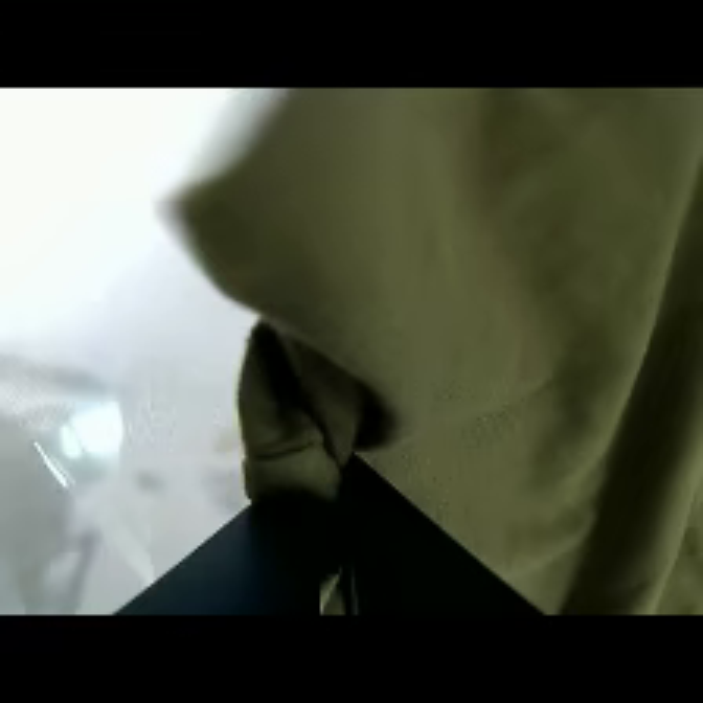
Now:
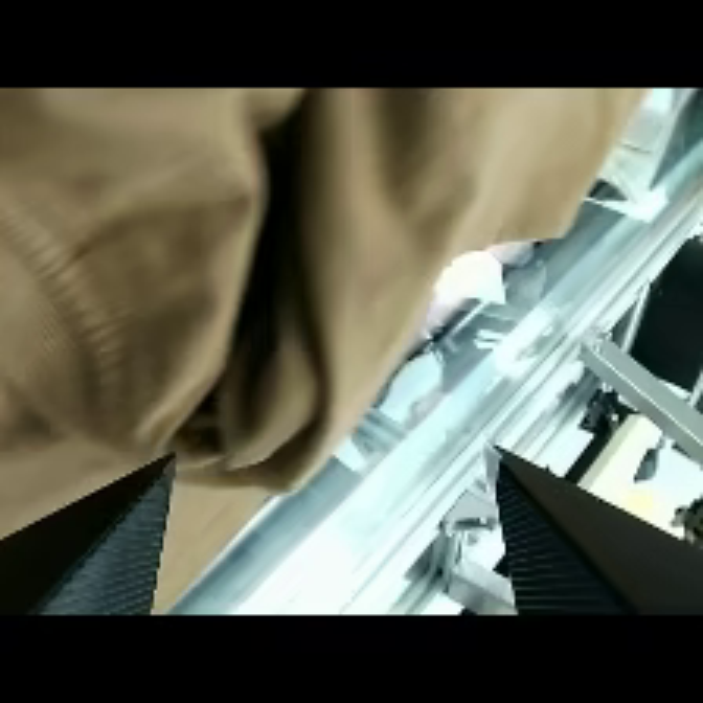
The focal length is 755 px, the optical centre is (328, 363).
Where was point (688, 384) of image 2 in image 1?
out of view
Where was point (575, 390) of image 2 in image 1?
out of view
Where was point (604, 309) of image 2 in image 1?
out of view
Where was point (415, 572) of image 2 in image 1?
out of view
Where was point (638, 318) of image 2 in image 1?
out of view
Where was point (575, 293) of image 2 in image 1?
out of view
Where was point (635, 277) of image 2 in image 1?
out of view
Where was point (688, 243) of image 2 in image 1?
out of view
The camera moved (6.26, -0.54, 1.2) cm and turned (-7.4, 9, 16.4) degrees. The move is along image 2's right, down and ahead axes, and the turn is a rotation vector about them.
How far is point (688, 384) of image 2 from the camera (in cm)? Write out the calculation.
Match in image 1: out of view, so can't triangulate
Estimated depth ≈ 74.4 cm
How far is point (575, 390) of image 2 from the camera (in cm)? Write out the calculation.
Match in image 1: out of view, so can't triangulate
Estimated depth ≈ 72.1 cm
